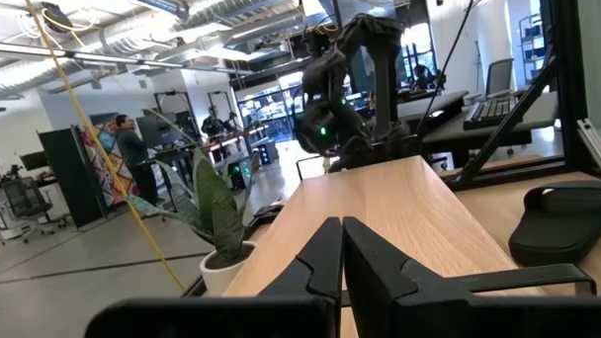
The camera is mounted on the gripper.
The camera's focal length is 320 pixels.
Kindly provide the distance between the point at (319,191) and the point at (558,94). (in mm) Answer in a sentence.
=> From the point at (319,191) to the point at (558,94) it is 574 millimeters.
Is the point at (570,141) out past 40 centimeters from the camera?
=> Yes
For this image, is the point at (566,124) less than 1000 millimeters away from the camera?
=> Yes
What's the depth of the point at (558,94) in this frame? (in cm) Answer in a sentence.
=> In camera coordinates, the point at (558,94) has a depth of 64.4 centimeters.
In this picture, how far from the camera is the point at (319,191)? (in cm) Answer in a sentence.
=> Along the camera's viewing axis, the point at (319,191) is 45.2 centimeters out.
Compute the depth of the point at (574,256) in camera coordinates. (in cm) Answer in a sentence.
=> The camera sees the point at (574,256) at a depth of 37.3 centimeters.
